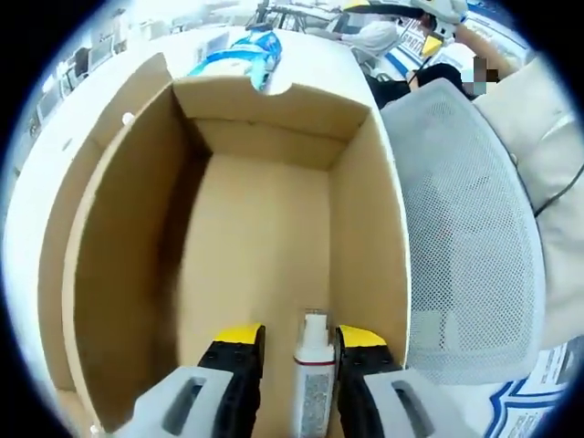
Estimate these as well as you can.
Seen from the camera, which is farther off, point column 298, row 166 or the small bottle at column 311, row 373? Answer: point column 298, row 166
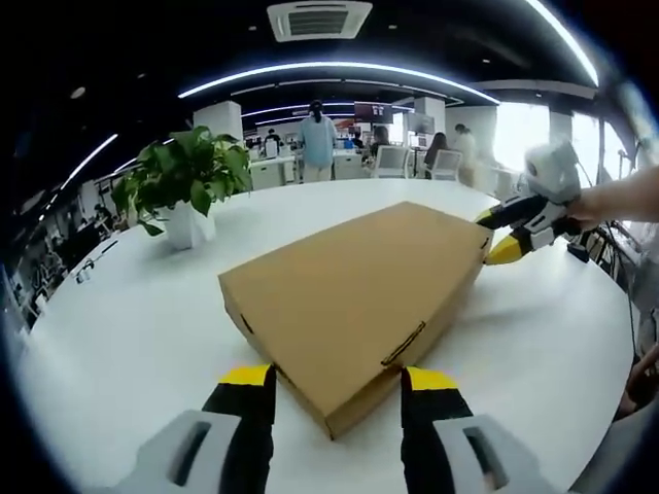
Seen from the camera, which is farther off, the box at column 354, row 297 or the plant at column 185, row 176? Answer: plant
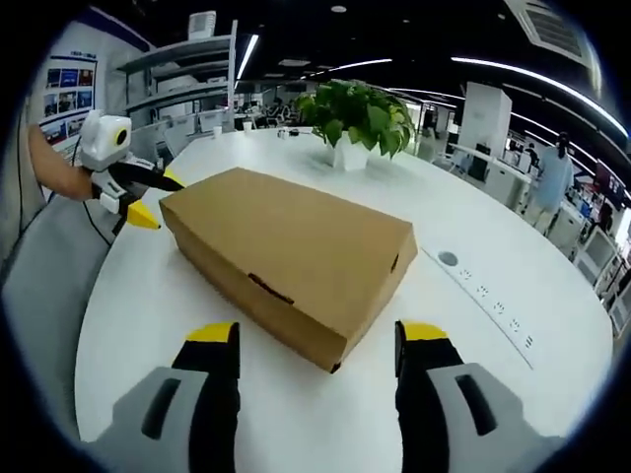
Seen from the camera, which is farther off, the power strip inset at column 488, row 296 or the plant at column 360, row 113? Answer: plant
